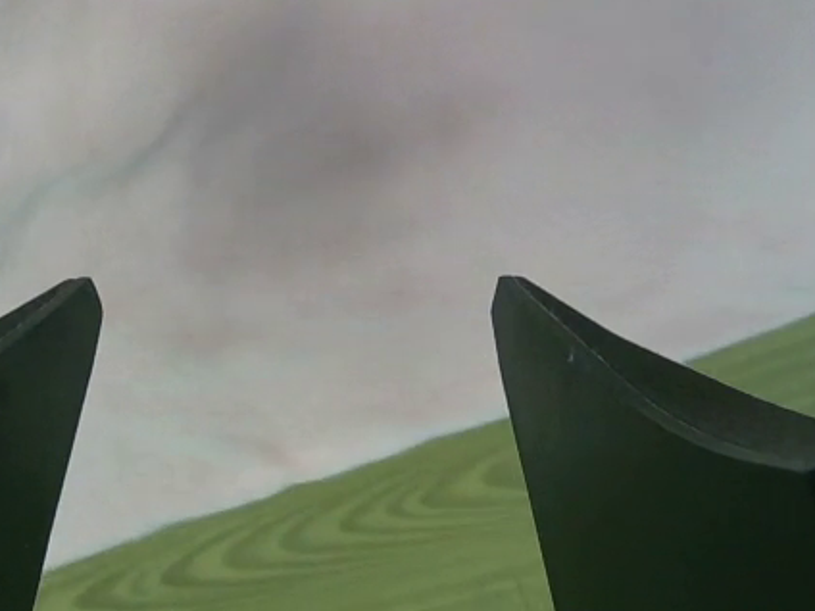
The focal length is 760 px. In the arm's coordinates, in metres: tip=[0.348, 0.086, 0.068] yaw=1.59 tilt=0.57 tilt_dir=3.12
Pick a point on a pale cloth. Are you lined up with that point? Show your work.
Pale cloth: pixel (318, 22)
Where the gripper would land: (294, 212)
Error right in the picture ≈ 0.008 m
Error up in the picture ≈ 0.049 m
Picture right, in the arm's axes = (cos(yaw), sin(yaw)) = (cos(1.59), sin(1.59)) = (-0.019, 1.000)
Picture up, in the arm's axes = (-sin(yaw), cos(yaw)) = (-1.000, -0.019)
Move = error right × picture right + error up × picture up = 0.008 × (-0.019, 1.000) + 0.049 × (-1.000, -0.019) = (-0.049, 0.007) m
Target = tip + move = (0.348, 0.086) + (-0.049, 0.007) = (0.299, 0.093) m
Distance to move = √((-0.049)² + 0.007²) = 0.049 m
Lined up (within 0.02 m)? 0.049 ≥ 0.02, so no
